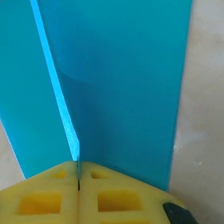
Q1. Suppose you drive the end effector forward by 7 centimeters. Would you still come up short of the folded teal paper sheet at pixel (x=116, y=32)?
(A) Yes (B) No
A1. B

Q2. Should the TCP slide left or right to align with the folded teal paper sheet at pixel (x=116, y=32)?
(A) left (B) right
A2. B

